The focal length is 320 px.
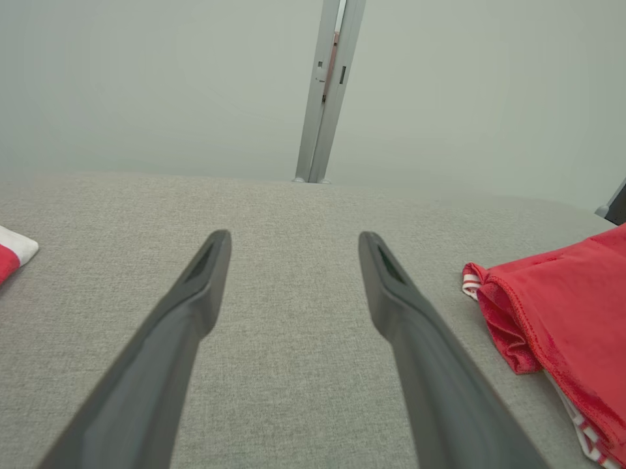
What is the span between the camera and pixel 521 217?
499mm

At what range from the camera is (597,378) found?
225 millimetres

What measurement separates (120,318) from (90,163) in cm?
60.0

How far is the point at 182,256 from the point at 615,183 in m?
1.270

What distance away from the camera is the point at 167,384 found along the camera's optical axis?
6.0 cm

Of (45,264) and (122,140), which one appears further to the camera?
(122,140)

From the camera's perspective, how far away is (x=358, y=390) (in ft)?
0.686

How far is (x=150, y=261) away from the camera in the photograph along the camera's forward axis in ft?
0.849

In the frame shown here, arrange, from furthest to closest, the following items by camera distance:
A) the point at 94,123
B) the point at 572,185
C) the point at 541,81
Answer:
the point at 572,185
the point at 541,81
the point at 94,123

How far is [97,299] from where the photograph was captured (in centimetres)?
21.7

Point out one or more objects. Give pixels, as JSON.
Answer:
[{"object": "garment", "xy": [603, 312]}]

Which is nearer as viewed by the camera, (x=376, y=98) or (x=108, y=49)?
(x=108, y=49)

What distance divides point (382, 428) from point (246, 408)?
0.081 meters

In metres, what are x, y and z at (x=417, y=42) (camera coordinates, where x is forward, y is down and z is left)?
(0.654, -0.396, -0.214)

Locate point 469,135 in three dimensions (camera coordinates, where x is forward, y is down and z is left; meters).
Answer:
(0.804, -0.244, -0.382)

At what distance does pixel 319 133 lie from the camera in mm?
724

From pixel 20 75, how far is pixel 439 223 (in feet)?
2.551

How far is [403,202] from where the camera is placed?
1.497ft
